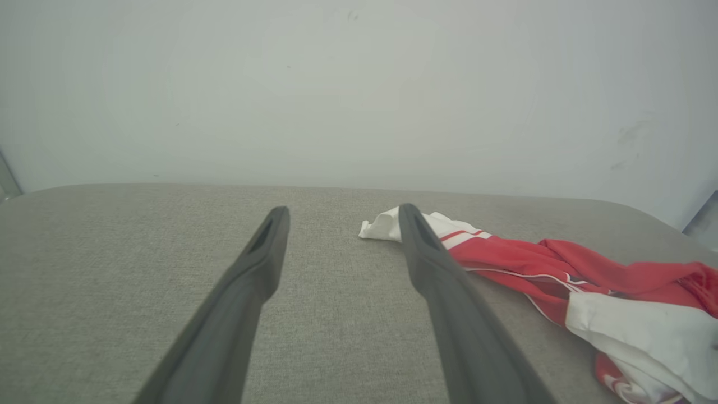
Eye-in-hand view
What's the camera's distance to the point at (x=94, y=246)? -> 26.9 cm
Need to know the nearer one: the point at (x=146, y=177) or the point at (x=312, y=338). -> the point at (x=312, y=338)
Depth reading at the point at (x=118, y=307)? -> 21.4 cm
